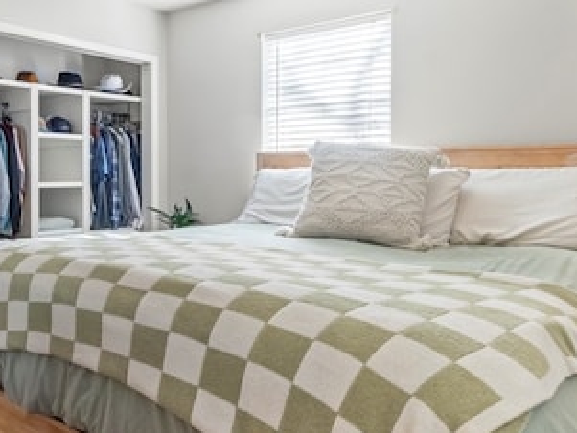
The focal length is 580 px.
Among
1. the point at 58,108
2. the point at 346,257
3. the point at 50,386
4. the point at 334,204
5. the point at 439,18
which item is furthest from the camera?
the point at 58,108

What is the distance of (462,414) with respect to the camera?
1.03 metres

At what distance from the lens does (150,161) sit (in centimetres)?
421

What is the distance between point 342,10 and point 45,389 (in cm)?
279

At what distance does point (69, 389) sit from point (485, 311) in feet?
3.53

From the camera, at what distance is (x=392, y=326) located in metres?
1.18

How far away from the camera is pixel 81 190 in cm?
380

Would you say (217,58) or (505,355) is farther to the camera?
(217,58)

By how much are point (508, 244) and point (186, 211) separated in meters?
2.26

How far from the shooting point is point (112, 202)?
4.02m

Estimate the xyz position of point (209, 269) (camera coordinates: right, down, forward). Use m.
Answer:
(-0.22, 0.14, 1.57)

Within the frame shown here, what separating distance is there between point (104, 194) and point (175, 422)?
9.42 feet

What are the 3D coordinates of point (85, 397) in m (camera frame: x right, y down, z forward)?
(-0.56, 0.50, 1.52)

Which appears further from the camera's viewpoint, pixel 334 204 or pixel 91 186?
pixel 91 186

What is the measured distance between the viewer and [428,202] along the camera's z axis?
2.59 m

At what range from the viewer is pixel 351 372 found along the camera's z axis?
1.12 m

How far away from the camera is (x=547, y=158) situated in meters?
2.95

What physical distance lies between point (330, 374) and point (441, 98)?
2.45 m

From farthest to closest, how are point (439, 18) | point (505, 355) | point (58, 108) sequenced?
point (58, 108) > point (439, 18) > point (505, 355)

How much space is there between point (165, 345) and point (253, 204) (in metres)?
2.03

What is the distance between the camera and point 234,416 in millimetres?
1218

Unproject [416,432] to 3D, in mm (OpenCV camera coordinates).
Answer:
(196, 350, 1025)

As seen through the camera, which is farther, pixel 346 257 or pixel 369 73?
pixel 369 73
